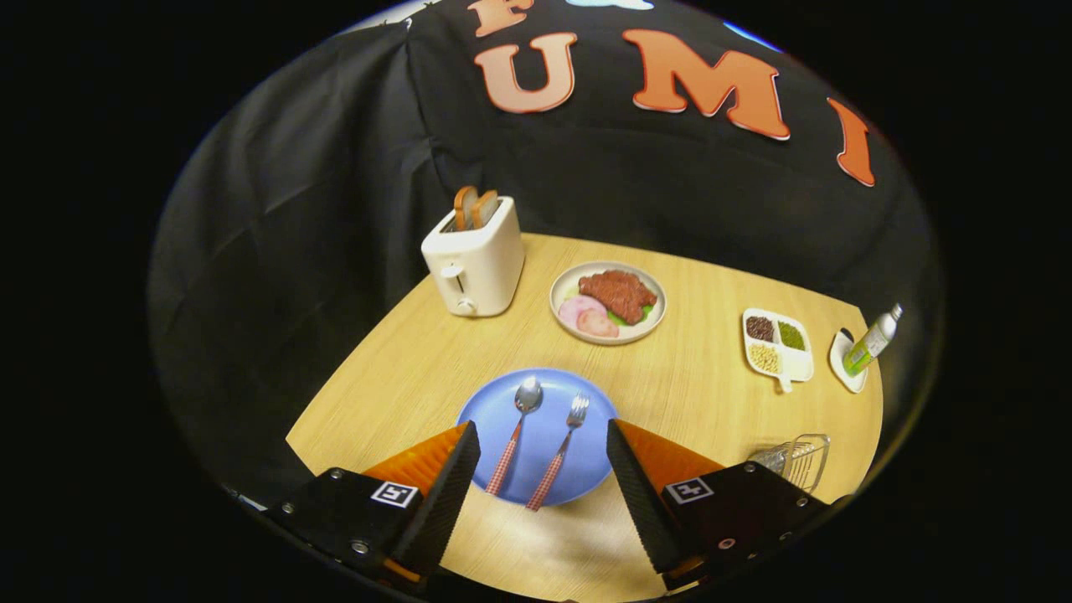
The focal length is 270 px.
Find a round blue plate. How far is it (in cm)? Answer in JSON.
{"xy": [489, 409], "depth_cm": 33.7}
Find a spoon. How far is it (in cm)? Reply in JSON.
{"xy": [530, 392], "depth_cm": 34.4}
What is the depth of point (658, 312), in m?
0.44
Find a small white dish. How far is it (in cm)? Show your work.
Position in the image: (567, 287)
Edge pixels: (550, 303), (665, 303)
Size in pixels = 665 - 550 = 115 px
Actual size ≈ 20.7 cm
Distance = focal length * actual size / size in pixels = 270 * 20.7 / 115 = 48.6 cm
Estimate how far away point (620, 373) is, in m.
0.37
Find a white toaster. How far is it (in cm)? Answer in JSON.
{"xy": [474, 258], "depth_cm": 39.0}
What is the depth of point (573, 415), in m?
0.32
